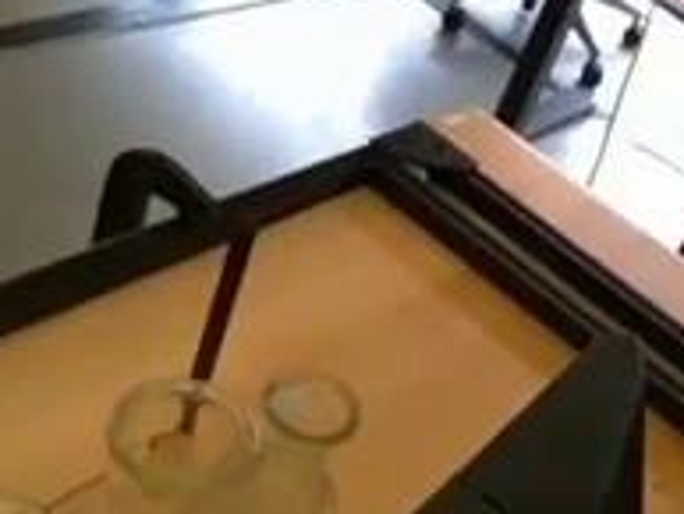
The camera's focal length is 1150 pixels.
Q1. Please tell me whether the surface at <235, 140> or the surface at <136, 448> is farther from the camera. Tell me briefly.
A1. It's the surface at <235, 140>.

Q2. Which is farther away in this picture, the surface at <590, 129> or the surface at <86, 501>? Tell me briefly.
A2. It would be the surface at <590, 129>.

Q3. is the surface at <607, 246> behind the surface at <650, 193> depth-wise
Yes or no?
A3. No.

Q4. Find the depth of the surface at <271, 37>. Tell me briefly.
A4. Roughly 2.75 meters from the viewpoint.

Q5. how far between the surface at <136, 448> and the surface at <235, 140>
Tell me briefly.
A5. My estimate is 1.91 meters.

Q6. what's the real distance the surface at <590, 129> to the surface at <650, 193>
Tell me briefly.
A6. Somewhere around 0.26 meters.

